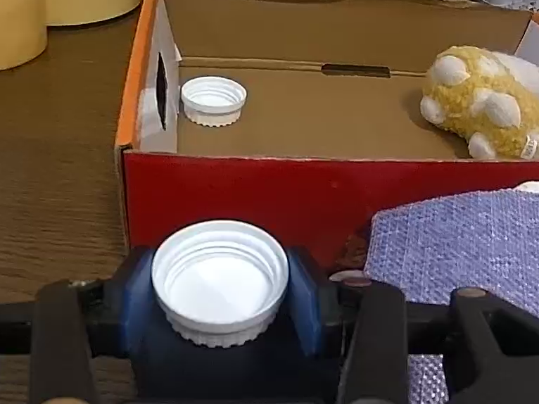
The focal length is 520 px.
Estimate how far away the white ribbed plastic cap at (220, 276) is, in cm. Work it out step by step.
Real size ≈ 3.5 cm
Endpoints: (220, 220), (220, 347)
Size in pixels = 347 − 220 = 127 px
Depth = focal length × real size / size in pixels = 520 × 3.5 / 127 = 14.3 cm
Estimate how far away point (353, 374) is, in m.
0.07
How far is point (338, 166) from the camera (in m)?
0.18
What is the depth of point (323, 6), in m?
0.39
